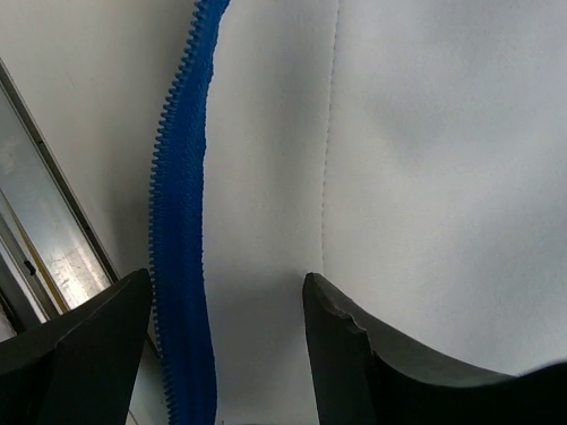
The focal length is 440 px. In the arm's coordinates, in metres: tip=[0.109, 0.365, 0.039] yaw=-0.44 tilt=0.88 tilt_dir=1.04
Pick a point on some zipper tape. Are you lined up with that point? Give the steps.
Zipper tape: pixel (179, 240)
Going straight down, the gripper lands at: (222, 277)
Gap right in the image ≈ -0.015 m
Gap up in the image ≈ 0.014 m
Image right, in the arm's axes = (cos(yaw), sin(yaw)) = (cos(-0.44), sin(-0.44)) = (0.905, -0.426)
Image up, in the arm's axes = (-sin(yaw), cos(yaw)) = (0.426, 0.905)
Move = gap right × image right + gap up × image up = -0.015 × (0.905, -0.426) + 0.014 × (0.426, 0.905) = (-0.008, 0.019) m
Target = tip + move = (0.109, 0.365) + (-0.008, 0.019) = (0.101, 0.384) m
Length of the move = √((-0.008)² + 0.019²) = 0.021 m
Lined up (within 0.02 m)? 0.021 ≥ 0.02, so no
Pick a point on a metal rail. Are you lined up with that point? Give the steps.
Metal rail: pixel (8, 184)
Going straight down, the gripper lands at: (222, 277)
Gap right in the image ≈ -0.078 m
Gap up in the image ≈ 0.033 m
Image right, in the arm's axes = (cos(yaw), sin(yaw)) = (cos(-0.44), sin(-0.44)) = (0.905, -0.426)
Image up, in the arm's axes = (-sin(yaw), cos(yaw)) = (0.426, 0.905)
Move = gap right × image right + gap up × image up = -0.078 × (0.905, -0.426) + 0.033 × (0.426, 0.905) = (-0.057, 0.063) m
Target = tip + move = (0.109, 0.365) + (-0.057, 0.063) = (0.052, 0.428) m
Length of the move = √((-0.057)² + 0.063²) = 0.085 m
Lined up (within 0.02 m)? 0.085 ≥ 0.02, so no
